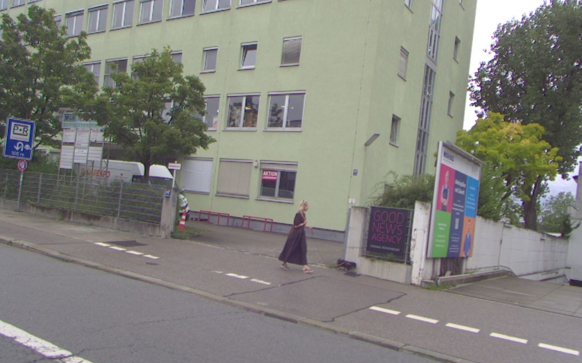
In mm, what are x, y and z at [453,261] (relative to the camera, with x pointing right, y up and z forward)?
(4275, -2043, 13397)

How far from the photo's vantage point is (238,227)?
2648 centimetres

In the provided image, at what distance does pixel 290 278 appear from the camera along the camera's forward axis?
38.2ft

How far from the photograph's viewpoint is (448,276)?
516 inches

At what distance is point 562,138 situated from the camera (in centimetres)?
3288

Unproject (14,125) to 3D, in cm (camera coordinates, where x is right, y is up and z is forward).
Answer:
(-1138, 223, 2078)

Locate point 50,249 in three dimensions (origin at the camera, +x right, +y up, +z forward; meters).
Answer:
(-6.01, -1.65, 12.44)

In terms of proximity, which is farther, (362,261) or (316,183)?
(316,183)

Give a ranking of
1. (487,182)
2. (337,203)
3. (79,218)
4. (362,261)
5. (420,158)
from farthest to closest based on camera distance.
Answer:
(420,158) → (337,203) → (79,218) → (487,182) → (362,261)

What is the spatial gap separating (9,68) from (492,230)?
2010 centimetres

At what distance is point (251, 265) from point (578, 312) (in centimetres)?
747

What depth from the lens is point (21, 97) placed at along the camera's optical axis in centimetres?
2205

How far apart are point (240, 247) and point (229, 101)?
1358cm

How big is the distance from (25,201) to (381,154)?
1603 cm

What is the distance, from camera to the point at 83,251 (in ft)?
42.2

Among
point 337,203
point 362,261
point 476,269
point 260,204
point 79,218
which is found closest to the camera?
point 362,261

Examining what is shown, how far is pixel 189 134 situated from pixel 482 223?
1029cm

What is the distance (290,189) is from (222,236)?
1029 cm

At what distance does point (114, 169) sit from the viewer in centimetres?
2280

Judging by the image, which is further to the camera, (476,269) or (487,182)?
(487,182)

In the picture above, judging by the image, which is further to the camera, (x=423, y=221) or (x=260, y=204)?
(x=260, y=204)

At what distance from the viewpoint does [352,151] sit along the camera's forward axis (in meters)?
23.4

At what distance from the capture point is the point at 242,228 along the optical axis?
25814mm
